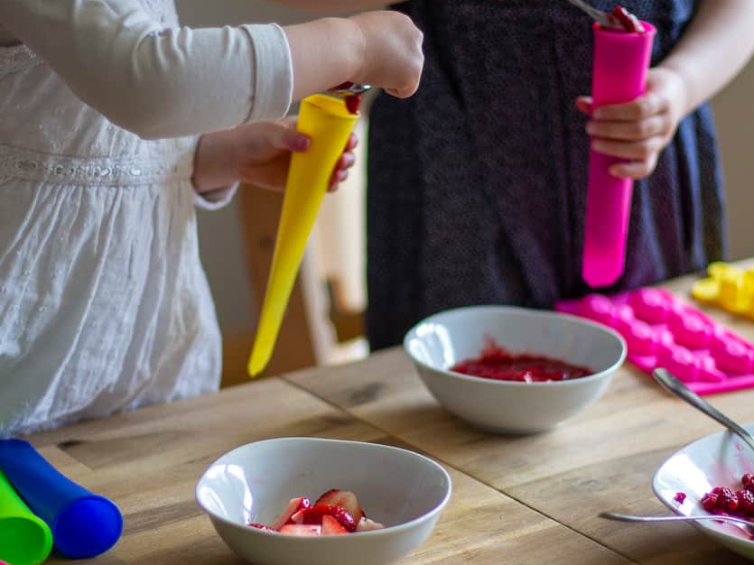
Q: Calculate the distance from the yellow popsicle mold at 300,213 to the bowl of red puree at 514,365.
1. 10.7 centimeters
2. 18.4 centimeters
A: 2.
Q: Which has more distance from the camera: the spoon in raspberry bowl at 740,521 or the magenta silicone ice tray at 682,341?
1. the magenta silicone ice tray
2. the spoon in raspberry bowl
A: 1.
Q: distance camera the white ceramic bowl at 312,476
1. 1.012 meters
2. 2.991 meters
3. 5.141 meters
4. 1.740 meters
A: 1.
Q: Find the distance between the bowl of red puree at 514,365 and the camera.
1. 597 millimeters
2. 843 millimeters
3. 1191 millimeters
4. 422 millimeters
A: 3.
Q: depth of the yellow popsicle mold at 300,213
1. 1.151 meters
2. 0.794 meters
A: 1.
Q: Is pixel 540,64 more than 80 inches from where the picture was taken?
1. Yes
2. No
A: 2.
